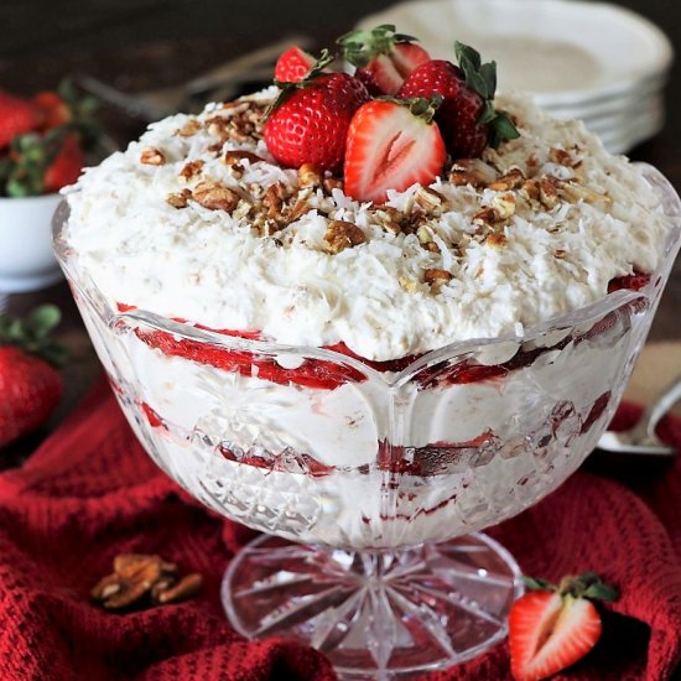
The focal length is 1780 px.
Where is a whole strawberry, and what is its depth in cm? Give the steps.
Location: (313, 119)
Edge pixels: (282, 165), (346, 73)
Apparent size = sqrt((346 - 282)**2 + (165 - 73)**2) = 112 px
Actual size ~ 3.7 cm
Distance = focal length * actual size / apparent size = 1780 * 3.7 / 112 = 58.8 cm
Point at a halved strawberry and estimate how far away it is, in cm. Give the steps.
Location: (393, 147)
Edge pixels: (348, 193), (438, 98)
Apparent size = sqrt((438 - 348)**2 + (193 - 98)**2) = 131 px
Actual size ~ 4.3 cm
Distance = focal length * actual size / apparent size = 1780 * 4.3 / 131 = 58.4 cm
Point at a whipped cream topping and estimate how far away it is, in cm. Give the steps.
Location: (381, 268)
Edge pixels: (69, 243), (659, 243)
Apparent size = 659 - 69 = 590 px
Actual size ~ 18.6 cm
Distance = focal length * actual size / apparent size = 1780 * 18.6 / 590 = 56.1 cm
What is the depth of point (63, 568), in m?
0.68
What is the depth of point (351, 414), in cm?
54.3
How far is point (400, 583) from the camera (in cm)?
69.5
